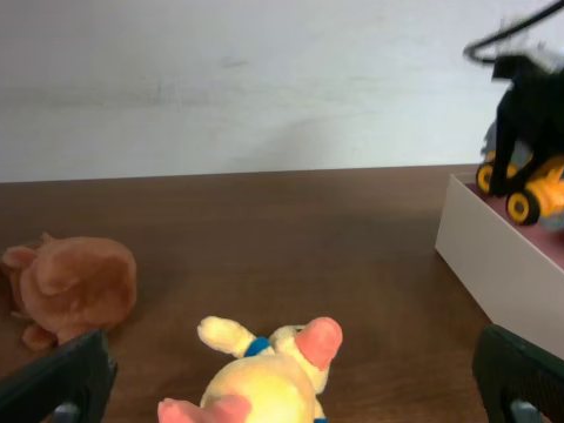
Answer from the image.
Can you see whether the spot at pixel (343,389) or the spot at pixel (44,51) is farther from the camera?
the spot at pixel (44,51)
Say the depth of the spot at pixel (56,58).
512 mm
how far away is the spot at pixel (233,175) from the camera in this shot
599 mm
